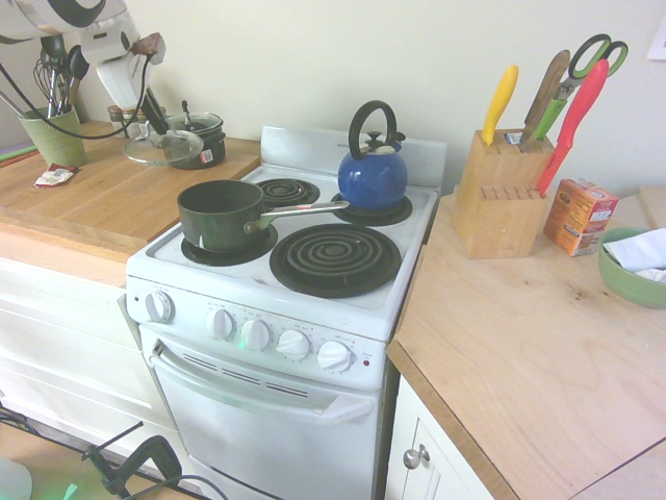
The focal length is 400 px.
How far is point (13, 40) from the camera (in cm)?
59.6
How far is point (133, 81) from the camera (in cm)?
68.7
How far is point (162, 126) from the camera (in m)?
0.810
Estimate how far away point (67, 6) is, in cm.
54.8
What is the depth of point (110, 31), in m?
0.645
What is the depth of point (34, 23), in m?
0.560
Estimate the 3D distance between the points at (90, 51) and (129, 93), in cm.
7.6
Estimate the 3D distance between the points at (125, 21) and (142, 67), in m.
0.094
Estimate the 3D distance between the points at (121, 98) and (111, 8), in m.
0.135
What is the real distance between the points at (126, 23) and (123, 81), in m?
0.100
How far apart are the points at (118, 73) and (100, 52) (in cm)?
3.6
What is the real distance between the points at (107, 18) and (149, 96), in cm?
14.7
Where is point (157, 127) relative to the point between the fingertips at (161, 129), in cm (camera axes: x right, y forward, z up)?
-0.3, -1.4, 0.0
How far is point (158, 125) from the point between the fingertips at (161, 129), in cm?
1.7
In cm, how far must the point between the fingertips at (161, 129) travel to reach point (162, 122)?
2.0
